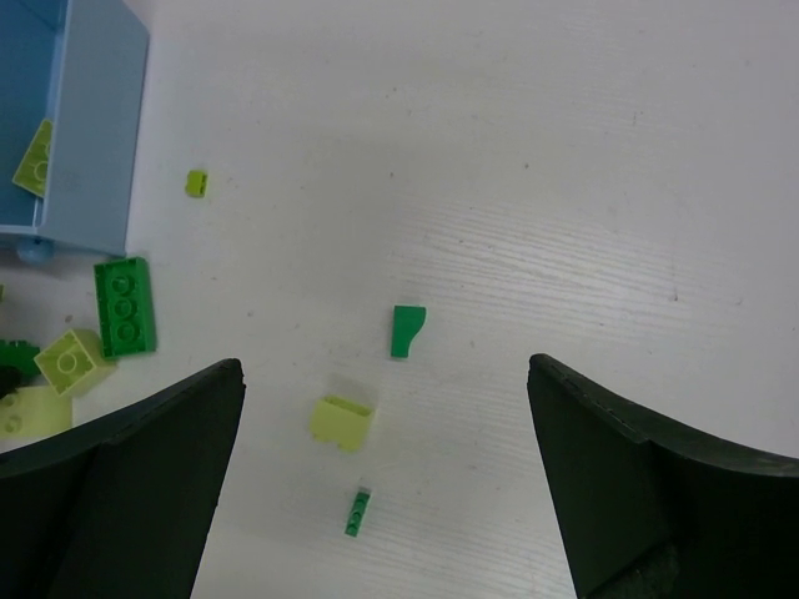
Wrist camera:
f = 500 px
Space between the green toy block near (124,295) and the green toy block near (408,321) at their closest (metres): 0.154
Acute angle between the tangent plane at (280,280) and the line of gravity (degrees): 90
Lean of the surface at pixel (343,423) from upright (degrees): 89
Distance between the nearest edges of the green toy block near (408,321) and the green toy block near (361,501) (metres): 0.084
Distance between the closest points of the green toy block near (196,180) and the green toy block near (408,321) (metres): 0.152
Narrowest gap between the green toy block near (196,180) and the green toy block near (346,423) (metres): 0.160
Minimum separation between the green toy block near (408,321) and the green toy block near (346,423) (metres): 0.033
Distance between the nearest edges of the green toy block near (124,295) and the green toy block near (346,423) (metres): 0.118
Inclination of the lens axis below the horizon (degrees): 82
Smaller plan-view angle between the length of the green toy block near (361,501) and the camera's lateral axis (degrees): 71
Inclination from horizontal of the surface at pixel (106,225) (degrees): 89
